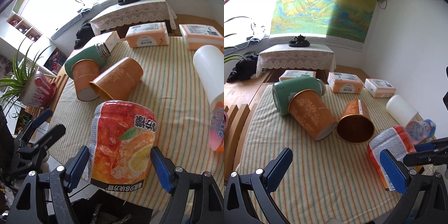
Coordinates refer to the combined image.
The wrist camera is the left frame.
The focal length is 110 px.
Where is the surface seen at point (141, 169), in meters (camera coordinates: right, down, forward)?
(0.031, 0.061, 0.098)

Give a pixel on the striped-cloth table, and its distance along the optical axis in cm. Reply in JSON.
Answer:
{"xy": [179, 107], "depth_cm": 15.3}

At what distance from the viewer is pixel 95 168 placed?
0.098 m

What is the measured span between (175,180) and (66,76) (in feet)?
1.670

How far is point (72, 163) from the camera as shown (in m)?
0.082

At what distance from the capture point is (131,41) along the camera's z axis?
0.239 metres

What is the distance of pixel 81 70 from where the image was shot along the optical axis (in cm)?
22.2

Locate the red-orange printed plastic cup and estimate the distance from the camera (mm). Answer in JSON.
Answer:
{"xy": [121, 143], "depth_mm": 98}

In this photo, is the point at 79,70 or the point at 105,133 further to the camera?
the point at 79,70

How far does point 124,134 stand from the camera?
0.326ft

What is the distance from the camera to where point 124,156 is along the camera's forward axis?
3.77 inches

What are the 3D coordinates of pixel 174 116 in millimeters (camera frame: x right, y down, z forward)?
(101, 6, 153)

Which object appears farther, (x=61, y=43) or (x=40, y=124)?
(x=61, y=43)

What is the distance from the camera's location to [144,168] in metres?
0.100

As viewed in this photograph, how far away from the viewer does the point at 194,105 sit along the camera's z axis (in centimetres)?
14.0

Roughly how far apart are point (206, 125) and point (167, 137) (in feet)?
0.237

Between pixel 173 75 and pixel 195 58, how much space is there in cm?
6.3

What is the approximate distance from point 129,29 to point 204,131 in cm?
31.1

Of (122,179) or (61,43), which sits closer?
(122,179)
